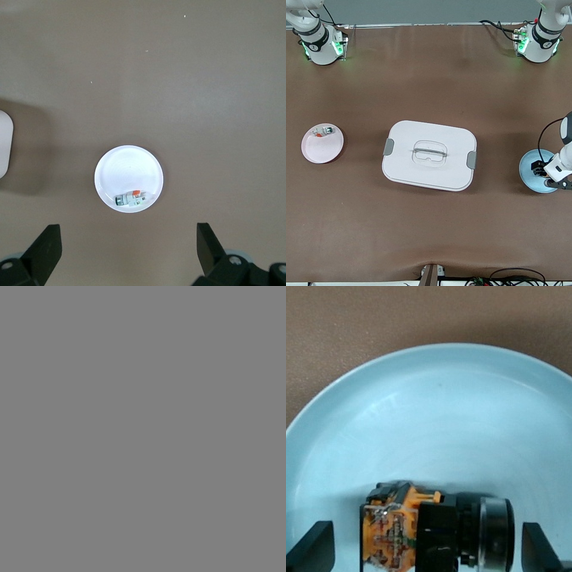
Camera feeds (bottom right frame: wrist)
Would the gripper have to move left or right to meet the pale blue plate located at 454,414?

right

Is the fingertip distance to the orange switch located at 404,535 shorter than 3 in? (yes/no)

Yes

